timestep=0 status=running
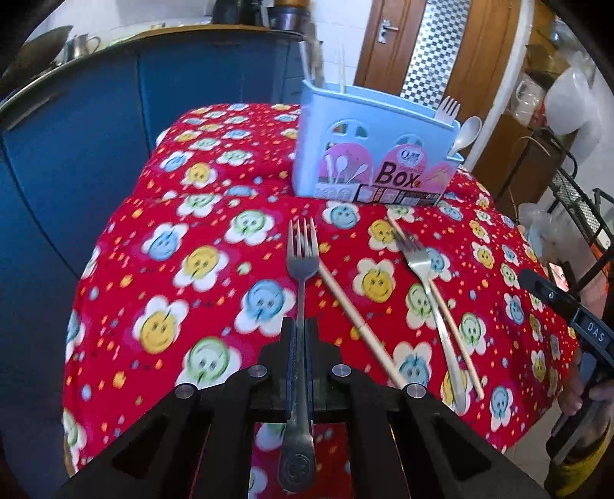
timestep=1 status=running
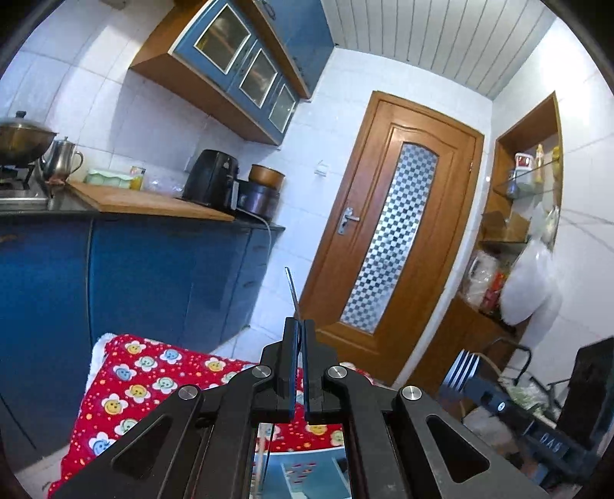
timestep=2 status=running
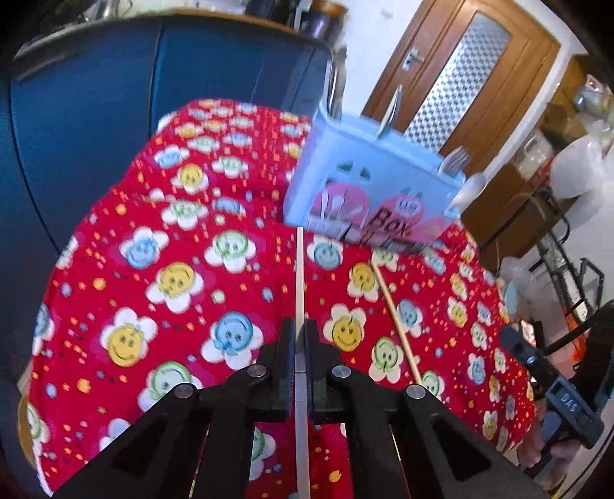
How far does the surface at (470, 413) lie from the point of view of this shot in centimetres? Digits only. 15.7
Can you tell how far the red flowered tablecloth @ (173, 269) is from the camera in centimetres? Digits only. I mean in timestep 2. 15.7
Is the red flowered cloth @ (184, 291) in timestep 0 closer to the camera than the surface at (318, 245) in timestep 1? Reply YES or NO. YES
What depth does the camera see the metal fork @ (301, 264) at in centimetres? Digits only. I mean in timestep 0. 16.1
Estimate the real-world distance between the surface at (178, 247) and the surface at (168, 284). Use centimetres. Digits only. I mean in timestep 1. 13.9
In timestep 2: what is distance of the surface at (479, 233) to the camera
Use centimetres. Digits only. 100.8
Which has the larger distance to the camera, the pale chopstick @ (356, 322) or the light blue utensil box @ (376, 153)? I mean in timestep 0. light blue utensil box
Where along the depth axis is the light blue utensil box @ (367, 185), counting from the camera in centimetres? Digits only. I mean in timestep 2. 18.6
